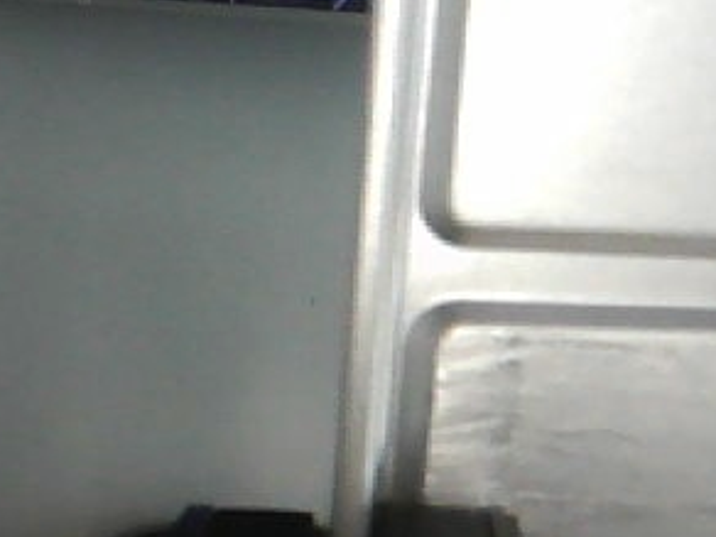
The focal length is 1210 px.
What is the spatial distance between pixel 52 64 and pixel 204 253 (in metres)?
0.185

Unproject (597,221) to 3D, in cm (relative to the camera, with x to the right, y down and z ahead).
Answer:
(2.5, -0.5, 12.7)

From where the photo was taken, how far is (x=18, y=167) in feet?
3.081

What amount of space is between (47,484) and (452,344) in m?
0.876

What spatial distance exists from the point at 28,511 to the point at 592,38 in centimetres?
90.1

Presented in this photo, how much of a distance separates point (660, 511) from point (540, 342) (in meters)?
0.025

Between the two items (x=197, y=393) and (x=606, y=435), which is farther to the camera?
(x=197, y=393)

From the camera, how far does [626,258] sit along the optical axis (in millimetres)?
128

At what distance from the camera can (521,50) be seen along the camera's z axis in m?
0.122

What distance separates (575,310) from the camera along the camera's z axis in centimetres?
12.8

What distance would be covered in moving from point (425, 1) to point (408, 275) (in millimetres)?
27

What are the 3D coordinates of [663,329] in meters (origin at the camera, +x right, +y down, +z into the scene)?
(0.033, 0.007, 0.130)

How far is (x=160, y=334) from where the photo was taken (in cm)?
95.2

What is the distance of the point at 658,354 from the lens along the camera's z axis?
0.131 meters

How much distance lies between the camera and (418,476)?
12.9cm

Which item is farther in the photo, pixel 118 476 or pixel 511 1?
pixel 118 476

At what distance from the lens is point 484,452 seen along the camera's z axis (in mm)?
130

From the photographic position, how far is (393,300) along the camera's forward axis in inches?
4.82

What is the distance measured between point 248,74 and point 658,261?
844mm

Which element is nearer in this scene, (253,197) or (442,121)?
(442,121)

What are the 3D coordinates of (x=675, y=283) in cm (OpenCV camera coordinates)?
(3.4, 0.2, 12.9)
